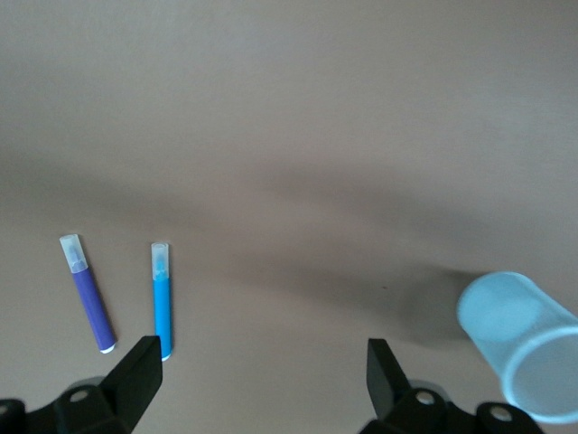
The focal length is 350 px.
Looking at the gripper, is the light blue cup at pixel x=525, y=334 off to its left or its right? right
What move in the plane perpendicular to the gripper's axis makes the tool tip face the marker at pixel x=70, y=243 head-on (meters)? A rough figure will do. left 0.20 m, then up 0.02 m
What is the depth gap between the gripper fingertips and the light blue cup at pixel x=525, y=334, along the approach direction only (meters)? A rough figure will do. around 0.10 m
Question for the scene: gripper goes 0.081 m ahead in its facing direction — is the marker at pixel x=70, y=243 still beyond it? yes
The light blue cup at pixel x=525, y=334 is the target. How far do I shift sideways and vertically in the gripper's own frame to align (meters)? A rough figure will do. right 0.19 m, then down 0.04 m
